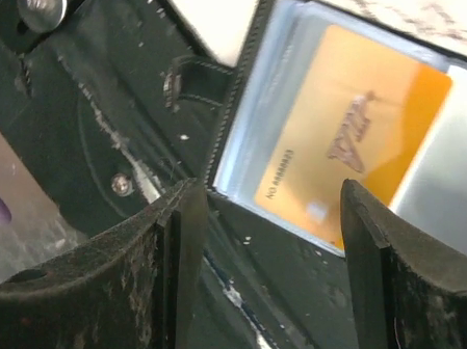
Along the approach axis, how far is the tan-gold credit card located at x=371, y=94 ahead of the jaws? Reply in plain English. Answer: Moving straight along its axis, the tool tip reaches the level of the tan-gold credit card located at x=371, y=94 after 4.6 cm.
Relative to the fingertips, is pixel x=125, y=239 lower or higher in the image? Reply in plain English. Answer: In the image, pixel x=125, y=239 appears lower than the fingertips.
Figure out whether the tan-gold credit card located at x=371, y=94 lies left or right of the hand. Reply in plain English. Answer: With the gripper as reference, the tan-gold credit card located at x=371, y=94 sits to the right.
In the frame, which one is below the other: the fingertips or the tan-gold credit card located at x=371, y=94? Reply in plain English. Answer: The fingertips appear below the tan-gold credit card located at x=371, y=94 in the frame.
